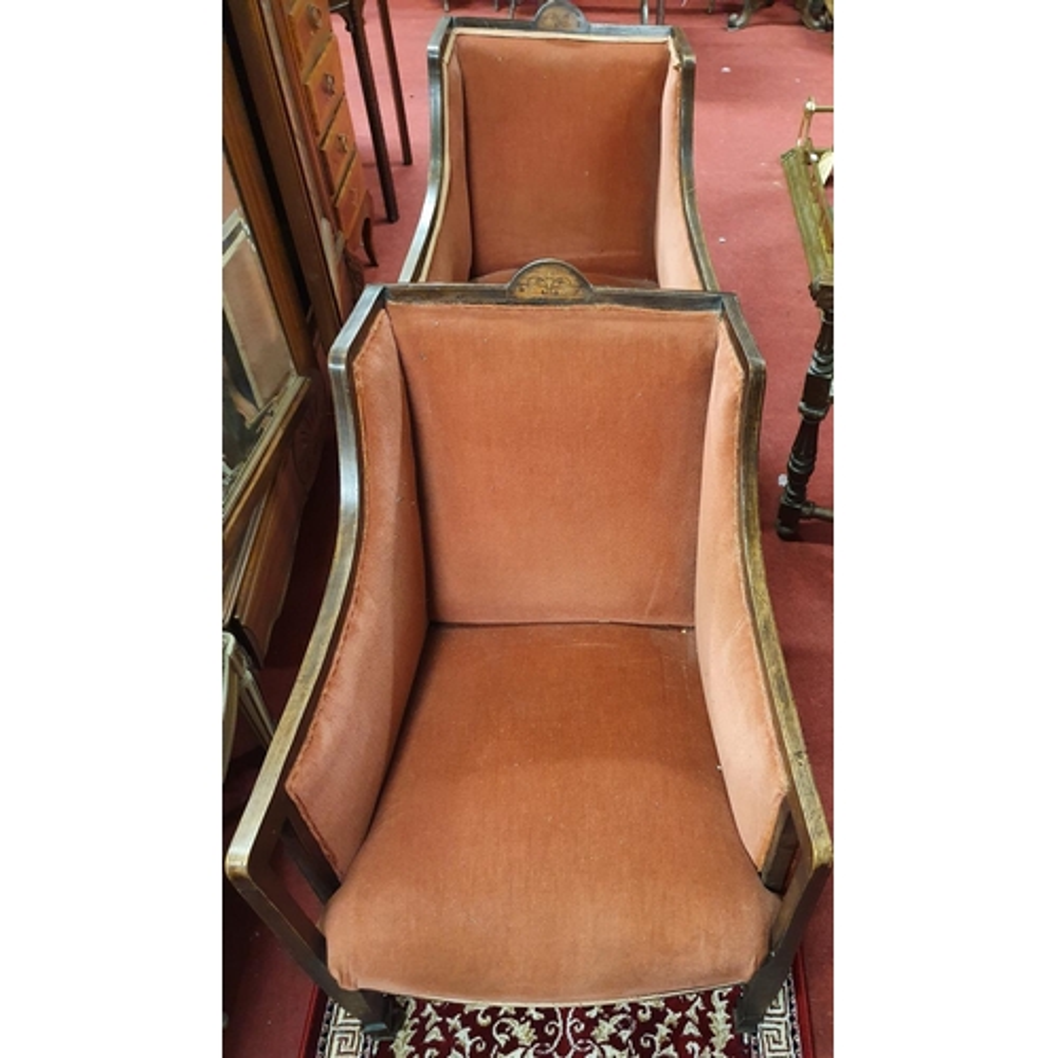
In the real world, how long is the mahogany chair frame located at [269, 790]? Reply in plain English.

Roughly 0.8 meters.

Is the mahogany chair frame located at [269, 790]'s width under 0.24 meters?

No

Does the velvet seat cushion located at [551, 828] surpass 1.2 meters in width?

No

